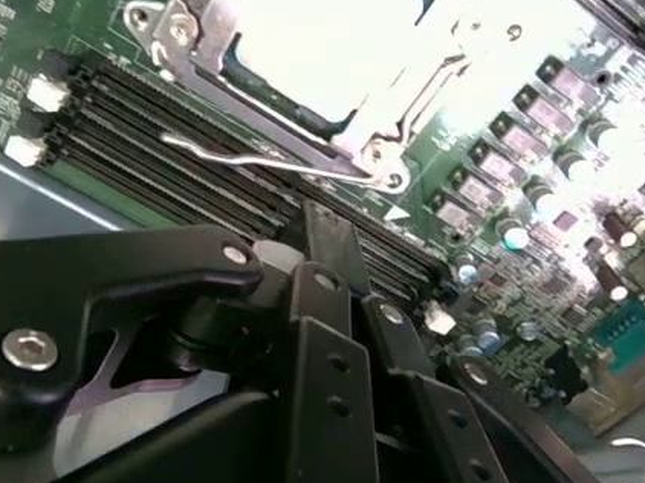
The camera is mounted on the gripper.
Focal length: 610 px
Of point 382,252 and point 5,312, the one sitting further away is point 382,252.
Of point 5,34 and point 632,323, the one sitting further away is point 632,323.
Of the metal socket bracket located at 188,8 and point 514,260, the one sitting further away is point 514,260.
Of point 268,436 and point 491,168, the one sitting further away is point 491,168.
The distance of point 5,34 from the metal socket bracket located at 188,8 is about 0.059 m.
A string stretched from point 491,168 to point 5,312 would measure 0.160 m.
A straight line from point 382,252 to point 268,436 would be 0.142 m long.
